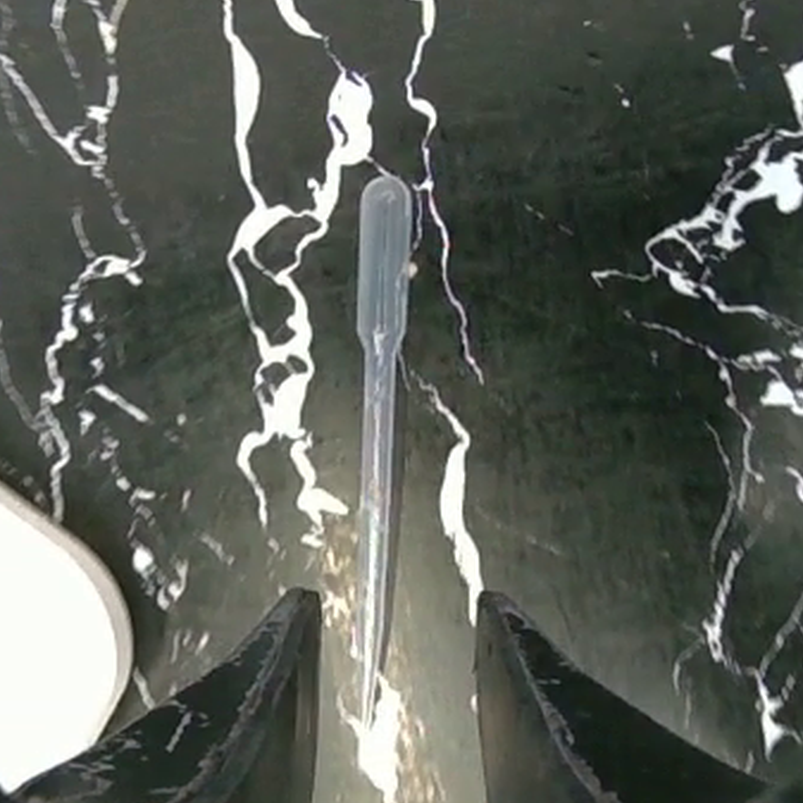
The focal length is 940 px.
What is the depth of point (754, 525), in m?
0.22
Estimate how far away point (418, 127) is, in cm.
21.9
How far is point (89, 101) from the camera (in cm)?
23.9
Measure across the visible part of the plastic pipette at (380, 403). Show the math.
True size: about 14.1 cm
Edge pixels: (371, 720), (387, 177)
Size in the image = sqrt((387 - 371)^2 + (720 - 177)^2) = 543 px
